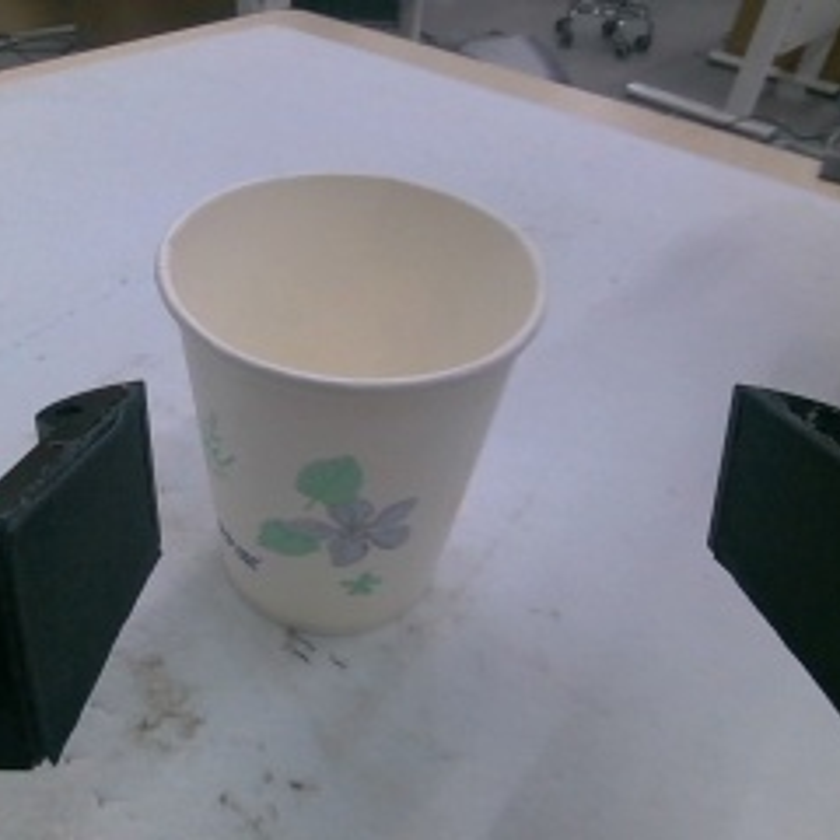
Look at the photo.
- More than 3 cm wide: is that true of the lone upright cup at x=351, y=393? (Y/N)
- Y
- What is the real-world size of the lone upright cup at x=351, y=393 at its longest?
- It's 9 cm long.
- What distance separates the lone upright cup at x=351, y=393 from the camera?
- Looks like 11 cm.
